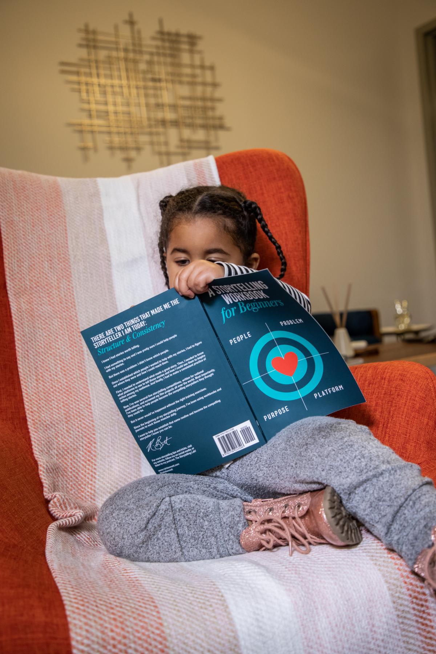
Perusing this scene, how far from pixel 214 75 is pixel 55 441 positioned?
8.53 ft

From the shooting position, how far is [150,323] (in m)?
0.76

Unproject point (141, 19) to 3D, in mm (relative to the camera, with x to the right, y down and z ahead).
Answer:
(-392, -1574, 2701)

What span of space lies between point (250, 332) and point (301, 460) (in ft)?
0.68

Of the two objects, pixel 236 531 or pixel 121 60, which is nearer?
pixel 236 531

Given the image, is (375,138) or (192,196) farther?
(375,138)

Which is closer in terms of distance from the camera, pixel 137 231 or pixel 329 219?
pixel 137 231

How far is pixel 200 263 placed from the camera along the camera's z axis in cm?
75

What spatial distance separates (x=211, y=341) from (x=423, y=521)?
1.16 ft

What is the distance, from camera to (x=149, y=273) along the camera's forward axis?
1053mm

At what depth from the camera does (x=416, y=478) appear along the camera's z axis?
22.0 inches

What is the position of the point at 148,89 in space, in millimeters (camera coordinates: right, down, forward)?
(-361, -1235, 2738)

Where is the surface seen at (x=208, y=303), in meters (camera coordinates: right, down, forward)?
(-0.01, -0.03, 0.75)

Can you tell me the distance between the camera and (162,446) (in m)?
0.78

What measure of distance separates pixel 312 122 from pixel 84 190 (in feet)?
8.21

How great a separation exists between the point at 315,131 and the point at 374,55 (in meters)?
0.74

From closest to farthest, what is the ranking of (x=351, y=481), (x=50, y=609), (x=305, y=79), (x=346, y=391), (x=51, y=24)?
(x=50, y=609) → (x=351, y=481) → (x=346, y=391) → (x=51, y=24) → (x=305, y=79)

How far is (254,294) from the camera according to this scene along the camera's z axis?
78cm

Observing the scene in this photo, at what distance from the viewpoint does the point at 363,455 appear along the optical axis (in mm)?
591

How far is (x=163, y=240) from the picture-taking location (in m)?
1.05

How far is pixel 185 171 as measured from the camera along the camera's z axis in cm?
112

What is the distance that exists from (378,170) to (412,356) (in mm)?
2205

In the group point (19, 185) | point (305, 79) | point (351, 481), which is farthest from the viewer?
point (305, 79)
